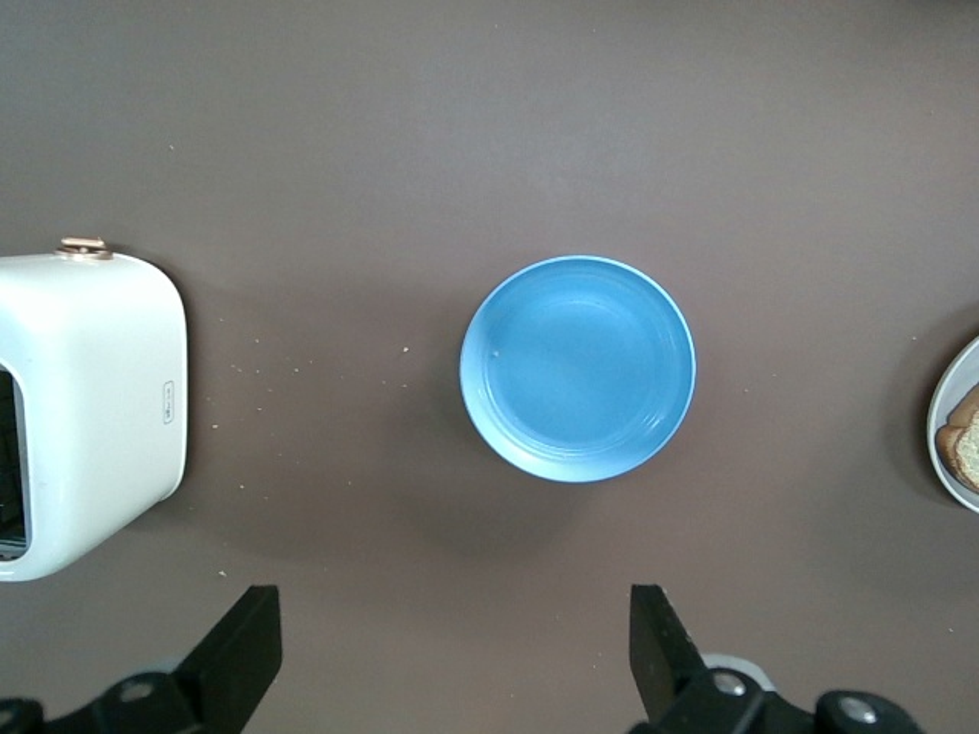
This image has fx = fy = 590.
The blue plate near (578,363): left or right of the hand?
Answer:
right
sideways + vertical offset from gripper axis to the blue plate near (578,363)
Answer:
right: 0.083 m, up: 0.040 m
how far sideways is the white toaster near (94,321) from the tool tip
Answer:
left: 0.270 m
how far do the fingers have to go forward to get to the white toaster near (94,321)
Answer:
0.253 m
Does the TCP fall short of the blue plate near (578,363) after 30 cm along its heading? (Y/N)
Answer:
Y
